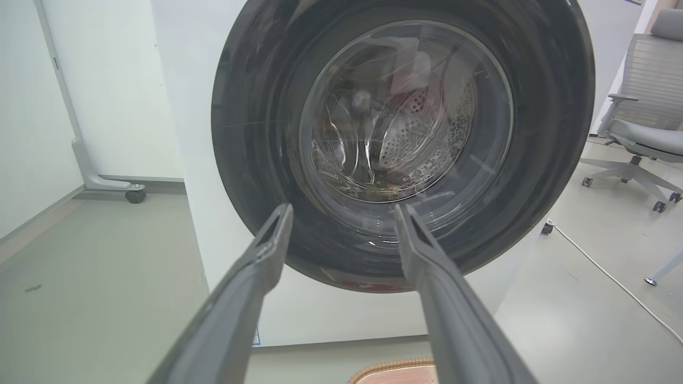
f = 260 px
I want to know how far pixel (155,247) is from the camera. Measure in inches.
The depth is 29.2 inches.
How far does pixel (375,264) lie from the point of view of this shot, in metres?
Approximately 0.395 metres.
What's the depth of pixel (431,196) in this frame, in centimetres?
The depth is 41.5 centimetres.
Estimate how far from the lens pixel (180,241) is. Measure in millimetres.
That's 774 millimetres.
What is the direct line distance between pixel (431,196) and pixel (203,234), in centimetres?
That's roughly 34.6 centimetres.
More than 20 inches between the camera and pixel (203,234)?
nope
